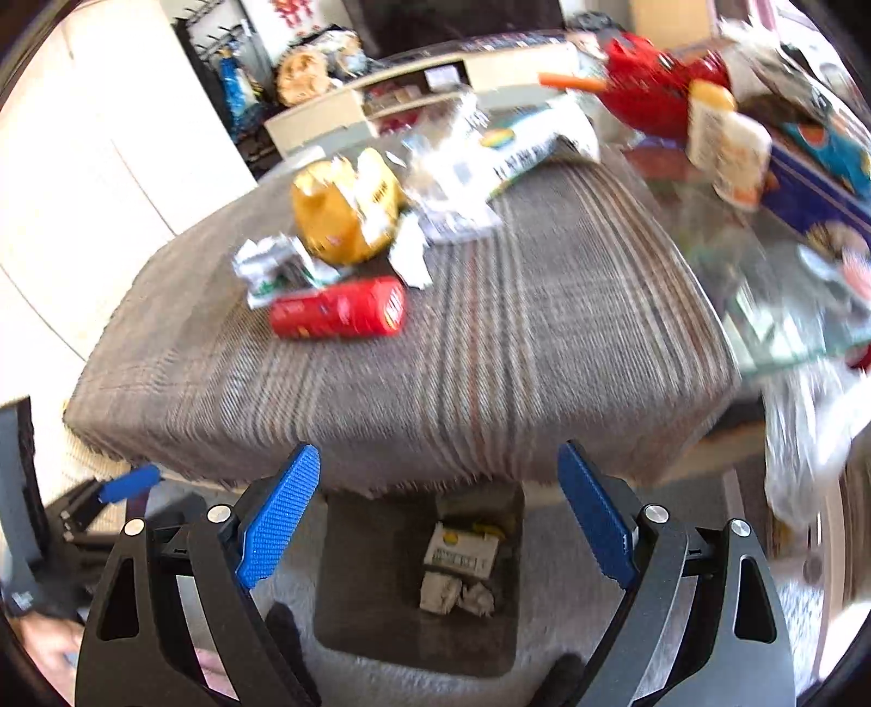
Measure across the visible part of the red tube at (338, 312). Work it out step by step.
True size ≈ 3.1 cm
Edges: (335, 285), (341, 337)
Size in pixels = √((341 - 335)² + (337 - 285)²) = 52 px
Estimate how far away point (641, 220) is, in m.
0.19
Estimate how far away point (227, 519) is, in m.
0.06
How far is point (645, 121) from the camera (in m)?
0.26
